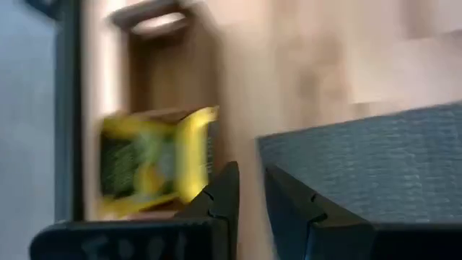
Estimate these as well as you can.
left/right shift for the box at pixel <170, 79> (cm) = left 8
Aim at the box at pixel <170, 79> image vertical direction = up
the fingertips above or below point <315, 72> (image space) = below
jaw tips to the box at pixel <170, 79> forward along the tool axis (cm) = 15
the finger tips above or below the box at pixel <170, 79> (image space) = below
